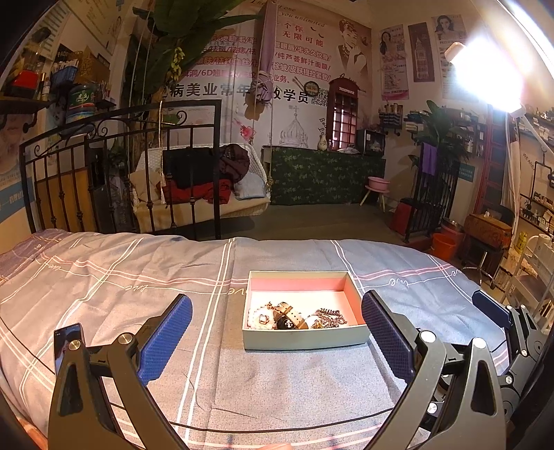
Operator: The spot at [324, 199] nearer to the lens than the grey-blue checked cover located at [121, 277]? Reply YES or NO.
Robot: NO
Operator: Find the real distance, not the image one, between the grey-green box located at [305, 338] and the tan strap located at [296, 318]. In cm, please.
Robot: Around 3.2 cm
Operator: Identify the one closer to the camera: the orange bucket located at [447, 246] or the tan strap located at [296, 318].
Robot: The tan strap
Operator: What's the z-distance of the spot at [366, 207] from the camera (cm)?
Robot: Around 290.4 cm
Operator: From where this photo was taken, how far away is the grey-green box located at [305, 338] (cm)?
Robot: Around 27.9 cm
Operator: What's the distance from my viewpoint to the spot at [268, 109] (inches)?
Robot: Around 100.0 in
